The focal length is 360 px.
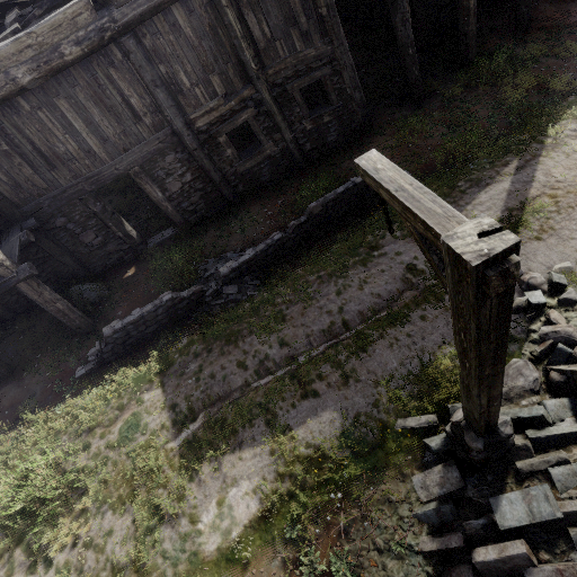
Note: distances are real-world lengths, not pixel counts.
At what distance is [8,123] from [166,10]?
4381 millimetres

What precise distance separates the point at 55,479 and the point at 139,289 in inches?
191

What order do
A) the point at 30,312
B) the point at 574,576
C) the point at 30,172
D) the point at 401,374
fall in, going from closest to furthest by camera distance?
the point at 574,576
the point at 401,374
the point at 30,172
the point at 30,312

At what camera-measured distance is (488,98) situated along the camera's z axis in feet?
35.1

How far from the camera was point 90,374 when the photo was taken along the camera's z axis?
29.3ft

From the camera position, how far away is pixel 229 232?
1074 cm

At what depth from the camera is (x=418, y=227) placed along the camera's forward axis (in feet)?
8.05

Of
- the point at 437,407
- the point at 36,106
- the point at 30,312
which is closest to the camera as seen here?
the point at 437,407

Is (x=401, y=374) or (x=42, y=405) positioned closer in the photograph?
(x=401, y=374)

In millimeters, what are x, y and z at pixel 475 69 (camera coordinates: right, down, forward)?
(6108, -7153, 11364)

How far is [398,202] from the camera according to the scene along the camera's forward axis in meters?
2.56

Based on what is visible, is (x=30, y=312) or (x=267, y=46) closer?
(x=267, y=46)

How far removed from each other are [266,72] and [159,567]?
1091cm

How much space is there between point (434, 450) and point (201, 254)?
765 cm

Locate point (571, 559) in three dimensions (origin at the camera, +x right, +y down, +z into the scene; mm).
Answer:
(3210, 3056, 3995)

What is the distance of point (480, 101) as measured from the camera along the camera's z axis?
422 inches

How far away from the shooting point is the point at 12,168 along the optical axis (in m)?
8.90

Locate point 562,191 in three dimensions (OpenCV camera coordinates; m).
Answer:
(6.03, -2.14, 7.61)

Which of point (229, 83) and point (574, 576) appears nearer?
point (574, 576)

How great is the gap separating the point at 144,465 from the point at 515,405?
6491 millimetres

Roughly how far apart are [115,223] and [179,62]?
4643mm

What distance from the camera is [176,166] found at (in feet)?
33.5

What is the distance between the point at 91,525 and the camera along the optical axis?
6.53m
